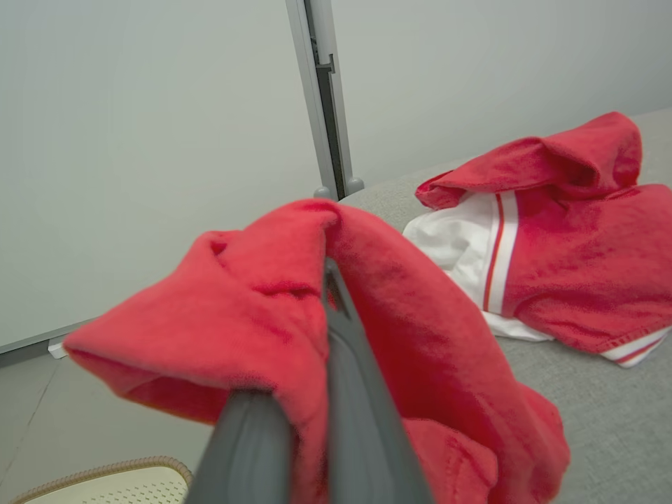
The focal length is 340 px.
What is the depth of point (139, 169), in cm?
65.9
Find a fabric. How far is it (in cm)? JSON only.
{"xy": [662, 421], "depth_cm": 17.6}
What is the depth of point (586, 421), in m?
0.19
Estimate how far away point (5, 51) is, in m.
0.51
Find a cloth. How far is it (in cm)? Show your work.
Position in the image: (563, 243)
Edge pixels: (501, 146), (620, 364)
Size in pixels = √((620 - 501)² + (364 - 146)²) = 248 px
Real size ≈ 16.0 cm
Distance = focal length × real size / size in pixels = 340 × 16.0 / 248 = 21.9 cm
